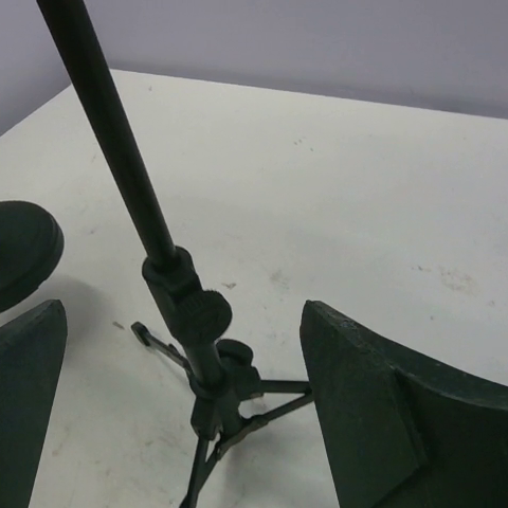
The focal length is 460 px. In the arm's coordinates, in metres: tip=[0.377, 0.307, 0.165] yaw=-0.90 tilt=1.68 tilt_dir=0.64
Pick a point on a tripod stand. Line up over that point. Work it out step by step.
Tripod stand: at (228, 383)
Going straight down, the gripper lands at: (190, 328)
Gap right in the image ≈ 0.002 m
Gap up in the image ≈ 0.023 m (measured in the arm's xy plane; from this camera angle, the point appears below the landing spot)
Image right, in the arm's axes = (cos(yaw), sin(yaw)) = (cos(-0.90), sin(-0.90)) = (0.622, -0.783)
Image up, in the arm's axes = (-sin(yaw), cos(yaw)) = (0.783, 0.622)
Move = gap right × image right + gap up × image up = 0.002 × (0.622, -0.783) + 0.023 × (0.783, 0.622) = (0.019, 0.013) m
New position = tip + move = (0.377, 0.307) + (0.019, 0.013) = (0.396, 0.320) m
Length of the move = √(0.019² + 0.013²) = 0.023 m
Lined up before moving (within 0.02 m)? 0.023 ≥ 0.02, so no
